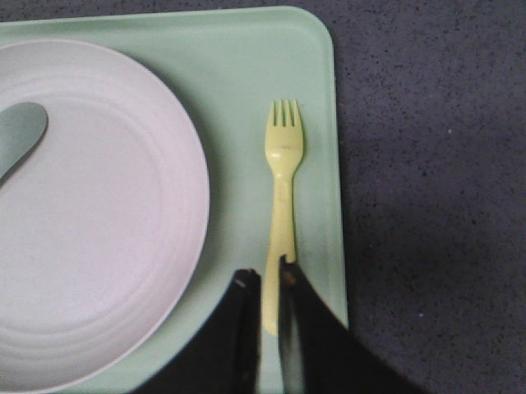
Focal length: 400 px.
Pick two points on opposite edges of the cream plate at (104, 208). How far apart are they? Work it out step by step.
Real span ≈ 19.6 cm
Edges: (104, 48), (104, 368)
Span in pixels = 368 − 48 = 320 px
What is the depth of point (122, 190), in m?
0.275
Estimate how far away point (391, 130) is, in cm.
27.5
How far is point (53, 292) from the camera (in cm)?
26.5
